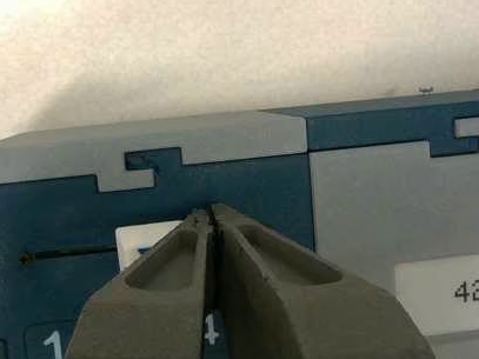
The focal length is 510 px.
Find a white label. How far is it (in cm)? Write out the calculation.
Location: (473, 292)
Endpoints: (468, 256), (477, 330)
Apparent size = sqrt((477 - 468)^2 + (330 - 256)^2) = 75 px
True size ≈ 2.4 cm
Depth = focal length * true size / apparent size = 510 * 2.4 / 75 = 16.3 cm
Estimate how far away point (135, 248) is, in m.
0.146
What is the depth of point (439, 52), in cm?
23.8
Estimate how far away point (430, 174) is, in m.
0.152
